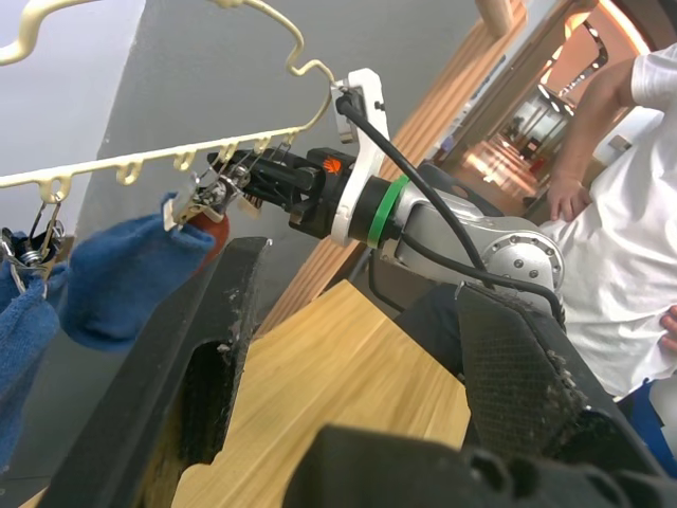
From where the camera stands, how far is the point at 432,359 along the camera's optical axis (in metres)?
0.624

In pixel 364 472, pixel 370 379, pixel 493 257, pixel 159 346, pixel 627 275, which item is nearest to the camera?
pixel 364 472

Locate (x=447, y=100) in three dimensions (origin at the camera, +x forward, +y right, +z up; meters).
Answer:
(0.436, 0.118, 0.165)

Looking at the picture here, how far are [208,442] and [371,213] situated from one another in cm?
20.9

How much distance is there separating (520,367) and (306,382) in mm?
459

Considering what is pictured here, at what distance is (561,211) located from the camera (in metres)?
0.859

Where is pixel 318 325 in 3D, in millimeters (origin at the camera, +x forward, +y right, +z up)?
(609, -26, -102)

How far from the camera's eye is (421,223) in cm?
26.2

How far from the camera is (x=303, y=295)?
0.652 m

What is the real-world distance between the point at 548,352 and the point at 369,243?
0.678 feet

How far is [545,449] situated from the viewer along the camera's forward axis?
6.5cm

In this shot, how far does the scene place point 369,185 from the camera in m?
0.265

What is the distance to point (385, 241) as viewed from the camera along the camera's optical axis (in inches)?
10.68

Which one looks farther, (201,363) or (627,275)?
(627,275)

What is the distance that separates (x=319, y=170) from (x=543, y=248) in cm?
14.4

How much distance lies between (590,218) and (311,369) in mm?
629

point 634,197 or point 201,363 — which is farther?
point 634,197

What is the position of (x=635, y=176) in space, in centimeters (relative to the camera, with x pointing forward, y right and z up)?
(76.7, 56.2, 15.0)

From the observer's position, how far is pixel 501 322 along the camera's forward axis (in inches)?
3.22

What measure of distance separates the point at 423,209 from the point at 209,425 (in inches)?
8.47

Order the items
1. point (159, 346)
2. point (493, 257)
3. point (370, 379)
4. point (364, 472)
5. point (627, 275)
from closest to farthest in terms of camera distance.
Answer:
point (364, 472)
point (159, 346)
point (493, 257)
point (370, 379)
point (627, 275)

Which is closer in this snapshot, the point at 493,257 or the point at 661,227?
the point at 493,257

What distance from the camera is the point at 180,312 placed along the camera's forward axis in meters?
0.066
